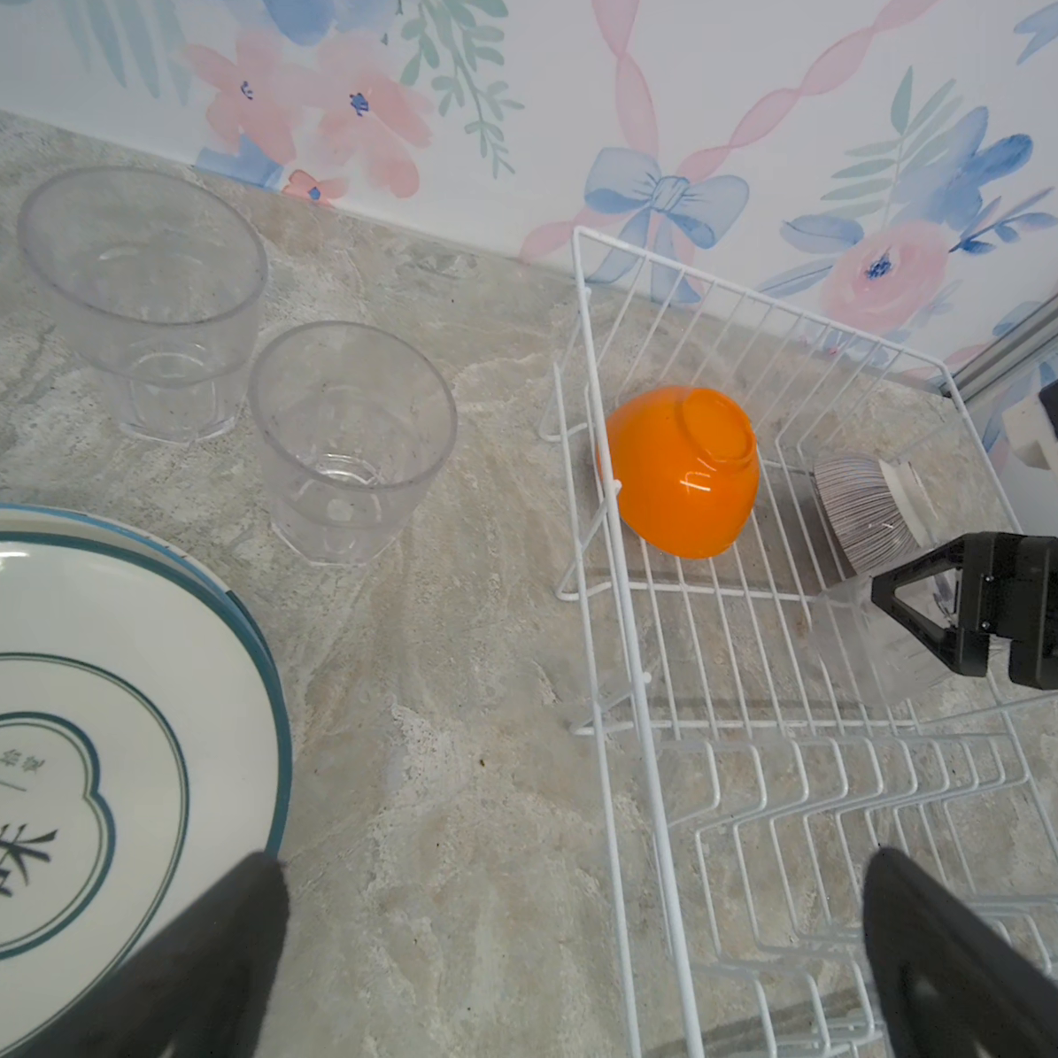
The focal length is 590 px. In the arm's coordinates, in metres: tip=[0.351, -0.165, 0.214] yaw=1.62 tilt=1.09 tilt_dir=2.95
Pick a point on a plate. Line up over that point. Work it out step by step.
Plate: pixel (1, 698)
Where the gripper would land: (368, 926)
Offset right in the image ≈ -0.139 m
Offset up in the image ≈ 0.061 m
Image right, in the arm's axes = (cos(yaw), sin(yaw)) = (cos(1.62), sin(1.62)) = (-0.049, 0.999)
Image up, in the arm's axes = (-sin(yaw), cos(yaw)) = (-0.999, -0.049)
Move = offset right × image right + offset up × image up = -0.139 × (-0.049, 0.999) + 0.061 × (-0.999, -0.049) = (-0.054, -0.142) m
New position = tip + move = (0.351, -0.165) + (-0.054, -0.142) = (0.297, -0.307) m
Length of the move = √((-0.054)² + (-0.142)²) = 0.152 m
Lined up to begin with (within 0.02 m)? 0.152 ≥ 0.02, so no
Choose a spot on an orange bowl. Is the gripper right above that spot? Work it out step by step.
Orange bowl: pixel (680, 436)
Where the gripper would land: (368, 926)
Offset right in the image ≈ 0.128 m
Offset up in the image ≈ 0.234 m
Image right, in the arm's axes = (cos(yaw), sin(yaw)) = (cos(1.62), sin(1.62)) = (-0.049, 0.999)
Image up, in the arm's axes = (-sin(yaw), cos(yaw)) = (-0.999, -0.049)
Move = offset right × image right + offset up × image up = 0.128 × (-0.049, 0.999) + 0.234 × (-0.999, -0.049) = (-0.240, 0.116) m
New position = tip + move = (0.351, -0.165) + (-0.240, 0.116) = (0.111, -0.049) m
Length of the move = √((-0.240)² + 0.116²) = 0.267 m
Lined up (within 0.02 m)? 0.267 ≥ 0.02, so no
